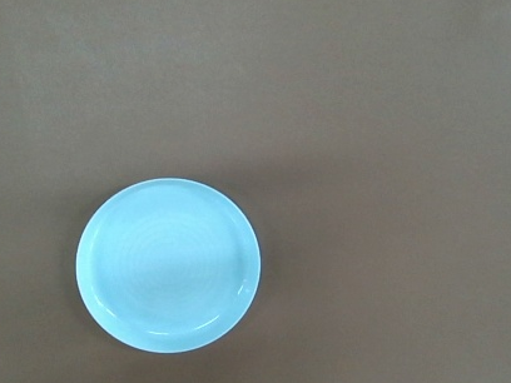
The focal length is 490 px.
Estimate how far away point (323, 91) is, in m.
0.478
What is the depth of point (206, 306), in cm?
52.2
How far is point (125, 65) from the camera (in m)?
0.445
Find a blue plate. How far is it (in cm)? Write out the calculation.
Position in the image: (167, 253)
Edge pixels: (77, 265), (259, 265)
Span in pixels = 259 - 77 = 182 px
Physical span ≈ 18.3 cm
Depth = focal length × physical span / span in pixels = 490 × 18.3 / 182 = 49.3 cm
